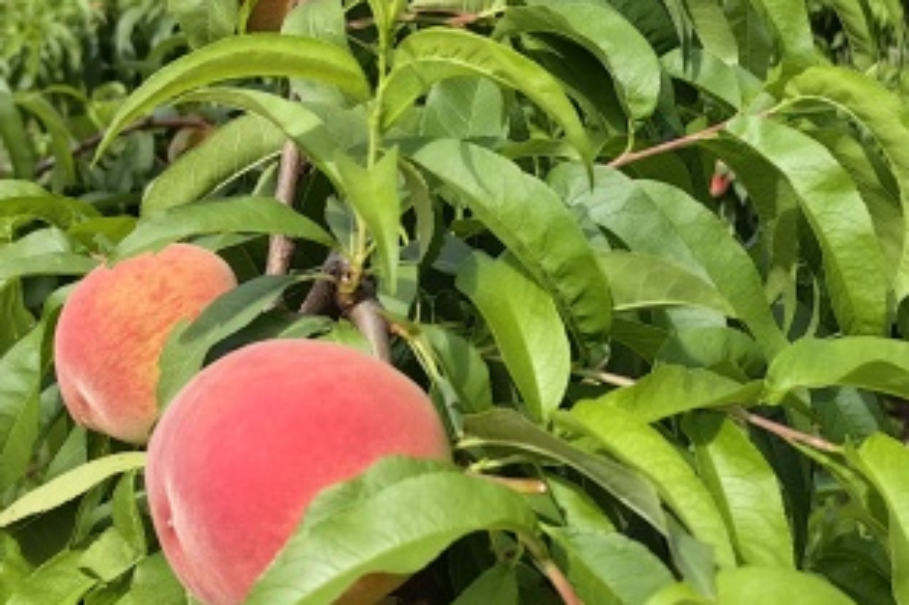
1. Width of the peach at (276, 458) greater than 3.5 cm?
yes
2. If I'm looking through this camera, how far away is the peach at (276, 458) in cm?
55.3
